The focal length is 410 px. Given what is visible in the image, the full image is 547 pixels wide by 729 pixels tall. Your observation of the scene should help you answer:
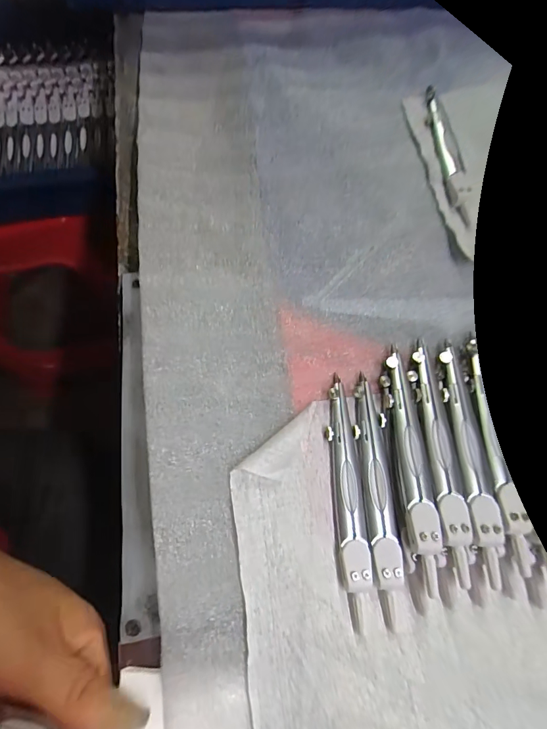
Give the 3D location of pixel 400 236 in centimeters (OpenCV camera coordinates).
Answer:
(8.6, -8.7, 27.9)

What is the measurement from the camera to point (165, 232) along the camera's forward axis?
0.848 ft

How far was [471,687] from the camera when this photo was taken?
19.6cm

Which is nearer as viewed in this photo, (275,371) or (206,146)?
(275,371)

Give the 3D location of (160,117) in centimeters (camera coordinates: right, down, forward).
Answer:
(-8.4, -18.3, 30.5)

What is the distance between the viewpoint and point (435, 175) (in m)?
0.295

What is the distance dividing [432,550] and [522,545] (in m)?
0.046

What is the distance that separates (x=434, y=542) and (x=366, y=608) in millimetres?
47

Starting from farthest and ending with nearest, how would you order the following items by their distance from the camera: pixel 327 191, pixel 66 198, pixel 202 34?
pixel 66 198
pixel 202 34
pixel 327 191

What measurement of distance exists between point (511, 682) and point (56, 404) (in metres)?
0.864

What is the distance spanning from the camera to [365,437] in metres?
0.232

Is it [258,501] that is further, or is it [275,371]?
[275,371]

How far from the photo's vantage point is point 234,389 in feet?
0.747

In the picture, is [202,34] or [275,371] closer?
[275,371]

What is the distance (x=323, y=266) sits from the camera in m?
0.272

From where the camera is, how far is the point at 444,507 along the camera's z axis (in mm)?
209

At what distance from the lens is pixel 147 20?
34.4 centimetres

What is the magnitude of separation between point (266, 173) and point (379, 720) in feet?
1.062

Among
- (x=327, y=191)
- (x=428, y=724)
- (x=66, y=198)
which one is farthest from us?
(x=66, y=198)

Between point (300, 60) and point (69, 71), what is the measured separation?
31.6cm

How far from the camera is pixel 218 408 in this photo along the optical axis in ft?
0.724

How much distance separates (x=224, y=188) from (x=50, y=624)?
0.270 m

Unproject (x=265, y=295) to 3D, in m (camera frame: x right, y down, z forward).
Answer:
(-0.005, -0.043, 0.257)
